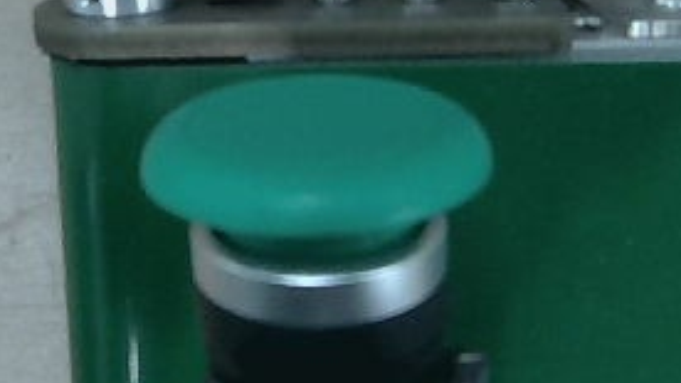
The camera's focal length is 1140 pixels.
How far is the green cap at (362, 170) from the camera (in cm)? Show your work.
Real size ≈ 4.2 cm
Edges: (141, 170), (489, 170)
Size in the image = 489 - 141 = 348 px
Distance from the camera = focal length · real size / size in the image = 1140 · 4.2 / 348 = 13.8 cm
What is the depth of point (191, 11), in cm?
17.7
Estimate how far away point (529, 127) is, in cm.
17.5
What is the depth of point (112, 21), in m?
0.17
